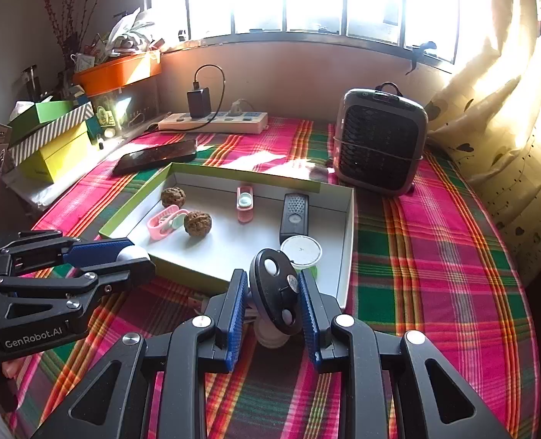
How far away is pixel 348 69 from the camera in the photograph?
43.4cm

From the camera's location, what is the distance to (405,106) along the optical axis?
0.713ft

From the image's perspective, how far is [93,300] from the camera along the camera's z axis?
0.298 ft

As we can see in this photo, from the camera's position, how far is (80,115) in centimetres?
35.1

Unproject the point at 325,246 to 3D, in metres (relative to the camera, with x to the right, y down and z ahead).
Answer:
(0.054, 0.027, 0.230)

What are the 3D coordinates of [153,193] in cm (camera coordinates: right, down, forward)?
(-14.8, -3.3, 27.3)

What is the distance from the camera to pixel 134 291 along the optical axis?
0.191 m

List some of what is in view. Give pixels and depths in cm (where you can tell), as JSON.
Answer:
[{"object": "plaid cloth", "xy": [444, 266], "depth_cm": 20.5}, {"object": "curtain", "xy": [509, 113]}]

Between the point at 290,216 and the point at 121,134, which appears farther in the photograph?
the point at 121,134

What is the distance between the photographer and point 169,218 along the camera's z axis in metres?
0.238

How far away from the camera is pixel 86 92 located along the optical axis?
1.436 ft

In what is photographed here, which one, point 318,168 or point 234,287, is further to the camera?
point 318,168

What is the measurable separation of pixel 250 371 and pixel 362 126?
278mm

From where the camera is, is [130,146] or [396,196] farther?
[130,146]

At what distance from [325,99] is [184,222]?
0.450 metres

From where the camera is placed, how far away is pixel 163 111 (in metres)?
0.637

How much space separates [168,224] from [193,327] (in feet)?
0.621

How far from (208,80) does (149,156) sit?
321 mm
